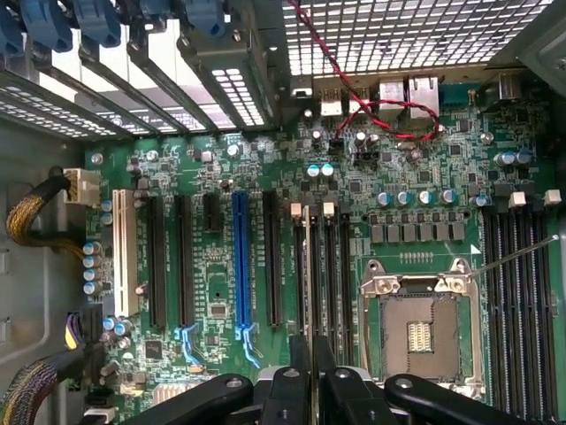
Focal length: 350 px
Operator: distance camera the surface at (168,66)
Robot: 14.8cm
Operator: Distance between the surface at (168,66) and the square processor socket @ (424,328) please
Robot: 21.4cm
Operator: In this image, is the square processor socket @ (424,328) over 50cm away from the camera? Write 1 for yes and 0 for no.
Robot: 0
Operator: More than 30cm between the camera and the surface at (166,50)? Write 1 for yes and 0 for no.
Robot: 0
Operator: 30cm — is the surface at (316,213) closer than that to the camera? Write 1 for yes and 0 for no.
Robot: 1
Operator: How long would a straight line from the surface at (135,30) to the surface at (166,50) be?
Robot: 1.3cm
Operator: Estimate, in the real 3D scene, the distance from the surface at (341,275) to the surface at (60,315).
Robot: 19.0cm
